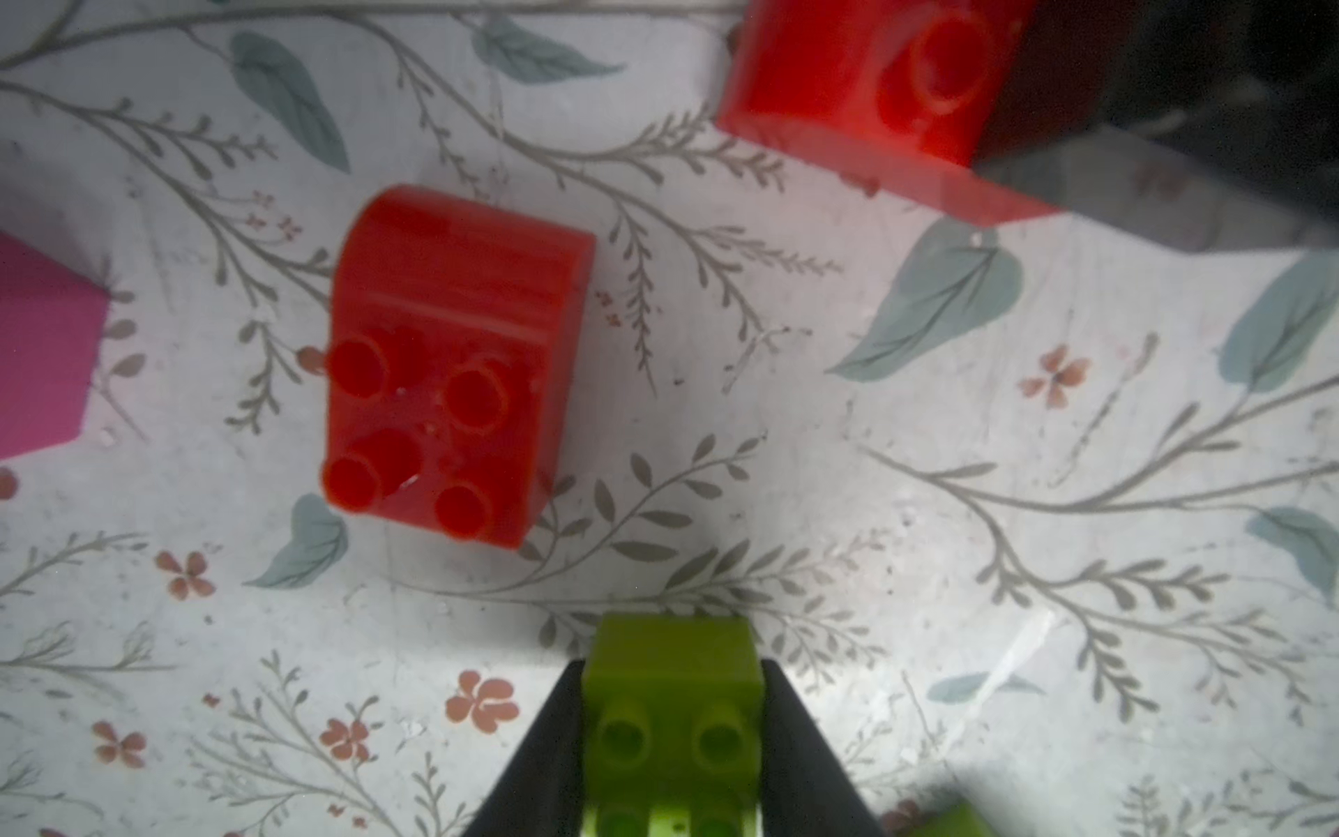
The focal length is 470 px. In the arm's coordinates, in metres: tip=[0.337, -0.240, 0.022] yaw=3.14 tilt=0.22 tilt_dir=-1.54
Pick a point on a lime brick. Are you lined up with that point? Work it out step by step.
Lime brick: pixel (672, 724)
Where the gripper would land: (669, 681)
Offset right in the image ≈ 0.001 m
Offset up in the image ≈ 0.007 m, after correcting for the viewing angle (in raw pixels, the point is below the landing spot)
Image right, in the arm's axes = (cos(yaw), sin(yaw)) = (cos(3.14), sin(3.14)) = (-1.000, 0.002)
Image up, in the arm's axes = (-sin(yaw), cos(yaw)) = (-0.002, -1.000)
Move = offset right * image right + offset up * image up = 0.001 * (-1.000, 0.002) + 0.007 * (-0.002, -1.000) = (-0.001, -0.007) m
New position = tip + move = (0.337, -0.240) + (-0.001, -0.007) = (0.336, -0.247) m
Distance to move = sqrt((-0.001)^2 + (-0.007)^2) = 0.007 m
Lined up (within 0.02 m)? 0.007 < 0.02, so yes
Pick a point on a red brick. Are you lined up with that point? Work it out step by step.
Red brick: pixel (448, 361)
Where the gripper would land: (669, 681)
Offset right in the image ≈ -0.031 m
Offset up in the image ≈ 0.063 m
Image right, in the arm's axes = (cos(yaw), sin(yaw)) = (cos(3.14), sin(3.14)) = (-1.000, 0.002)
Image up, in the arm's axes = (-sin(yaw), cos(yaw)) = (-0.002, -1.000)
Move = offset right * image right + offset up * image up = -0.031 * (-1.000, 0.002) + 0.063 * (-0.002, -1.000) = (0.031, -0.063) m
New position = tip + move = (0.337, -0.240) + (0.031, -0.063) = (0.368, -0.303) m
Distance to move = sqrt(0.031^2 + (-0.063)^2) = 0.070 m
Lined up (within 0.02 m)? 0.070 >= 0.02, so no
